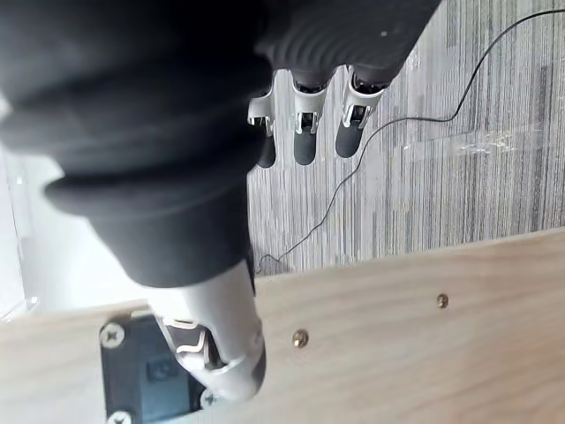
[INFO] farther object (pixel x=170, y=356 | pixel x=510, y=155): pixel x=510, y=155
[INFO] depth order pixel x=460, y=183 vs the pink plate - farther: pink plate not visible
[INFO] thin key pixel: can't see any thin key
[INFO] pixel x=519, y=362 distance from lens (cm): 19.9
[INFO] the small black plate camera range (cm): 10.5
